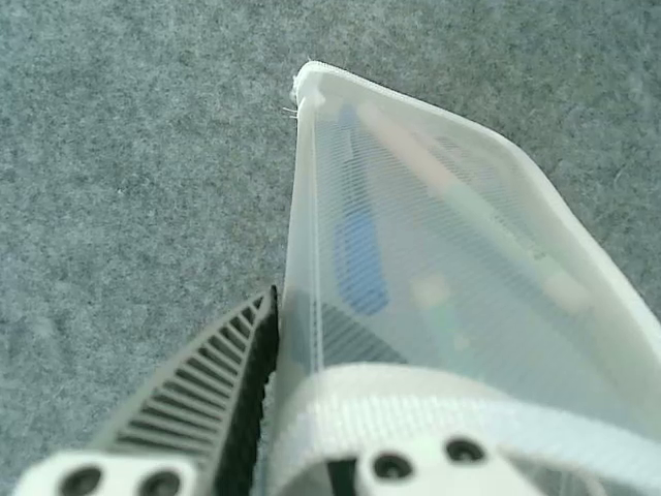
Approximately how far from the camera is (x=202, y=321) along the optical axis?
0.763ft

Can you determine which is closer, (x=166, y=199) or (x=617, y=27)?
(x=166, y=199)

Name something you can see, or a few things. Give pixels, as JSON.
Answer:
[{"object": "translucent white pouch", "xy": [434, 249]}]

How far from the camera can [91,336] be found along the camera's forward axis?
225 mm

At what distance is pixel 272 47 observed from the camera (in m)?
0.237

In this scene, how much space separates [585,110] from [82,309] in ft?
0.928

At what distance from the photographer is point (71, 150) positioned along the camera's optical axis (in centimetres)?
22.3

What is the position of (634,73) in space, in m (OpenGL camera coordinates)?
(0.171, 0.100, -0.262)

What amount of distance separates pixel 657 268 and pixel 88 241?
12.04 inches

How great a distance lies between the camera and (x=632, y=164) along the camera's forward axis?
0.263 meters

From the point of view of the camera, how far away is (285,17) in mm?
238

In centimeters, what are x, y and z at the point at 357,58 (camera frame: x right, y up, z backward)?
(1.5, 10.1, -24.3)

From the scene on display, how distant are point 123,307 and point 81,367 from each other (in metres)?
0.034

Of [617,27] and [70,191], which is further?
[617,27]

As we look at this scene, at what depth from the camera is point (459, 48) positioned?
0.250 m

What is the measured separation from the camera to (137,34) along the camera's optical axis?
227mm

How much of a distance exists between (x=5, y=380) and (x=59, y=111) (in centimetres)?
13.0
